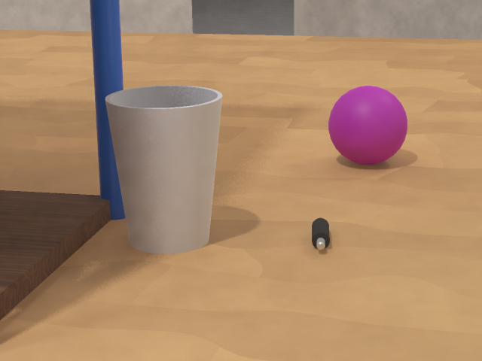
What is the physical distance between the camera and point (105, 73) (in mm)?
787

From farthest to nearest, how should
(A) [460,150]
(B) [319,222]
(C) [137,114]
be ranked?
1. (A) [460,150]
2. (B) [319,222]
3. (C) [137,114]

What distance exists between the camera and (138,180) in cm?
72.9

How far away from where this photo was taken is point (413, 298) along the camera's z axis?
66.0cm

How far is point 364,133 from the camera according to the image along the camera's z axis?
91.6 cm

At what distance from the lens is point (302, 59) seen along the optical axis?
1.460m

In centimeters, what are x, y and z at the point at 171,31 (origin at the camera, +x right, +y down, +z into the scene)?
(-21.4, -45.9, 343.5)

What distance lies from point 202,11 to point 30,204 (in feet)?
5.627

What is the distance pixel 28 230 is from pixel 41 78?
644 millimetres

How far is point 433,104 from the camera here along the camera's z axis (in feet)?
3.878

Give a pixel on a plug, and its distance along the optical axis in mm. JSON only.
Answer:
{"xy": [320, 234], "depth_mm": 744}

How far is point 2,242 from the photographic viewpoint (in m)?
0.725

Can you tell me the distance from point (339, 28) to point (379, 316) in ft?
10.068

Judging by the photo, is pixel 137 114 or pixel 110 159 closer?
pixel 137 114

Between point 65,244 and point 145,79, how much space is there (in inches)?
25.06

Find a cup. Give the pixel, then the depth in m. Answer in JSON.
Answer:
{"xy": [166, 163], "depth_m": 0.720}

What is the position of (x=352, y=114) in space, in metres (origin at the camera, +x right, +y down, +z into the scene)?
(0.091, -0.054, 0.919)

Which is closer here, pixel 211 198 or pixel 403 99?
pixel 211 198

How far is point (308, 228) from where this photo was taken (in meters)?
0.791
